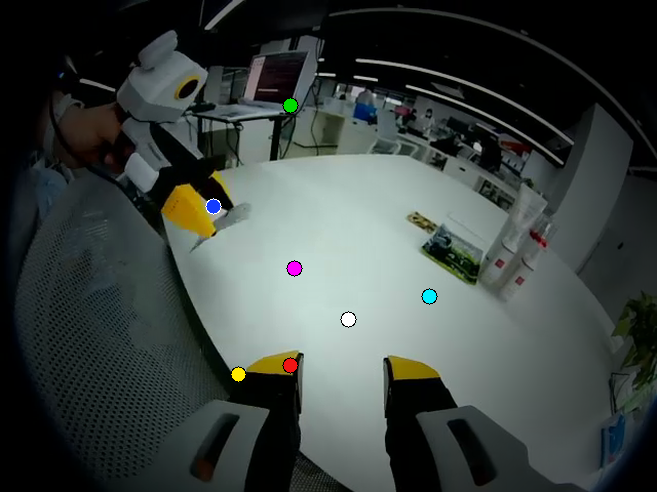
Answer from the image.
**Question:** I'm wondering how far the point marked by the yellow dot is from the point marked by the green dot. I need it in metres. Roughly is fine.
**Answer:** I'd say 0.76 meters.

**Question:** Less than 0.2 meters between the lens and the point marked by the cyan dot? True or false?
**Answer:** False

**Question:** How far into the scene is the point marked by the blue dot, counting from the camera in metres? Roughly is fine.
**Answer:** Somewhere near 0.32 meters.

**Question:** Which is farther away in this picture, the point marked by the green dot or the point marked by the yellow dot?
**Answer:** The more distant is the point marked by the green dot.

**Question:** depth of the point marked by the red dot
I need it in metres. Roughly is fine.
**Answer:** Approximately 0.09 meters.

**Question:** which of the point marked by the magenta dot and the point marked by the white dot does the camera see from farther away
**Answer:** the point marked by the magenta dot

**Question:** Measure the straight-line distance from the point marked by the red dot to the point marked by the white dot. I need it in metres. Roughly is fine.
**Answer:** roughly 0.14 meters

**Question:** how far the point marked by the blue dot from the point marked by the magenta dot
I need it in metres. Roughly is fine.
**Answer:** That's roughly 0.20 meters.

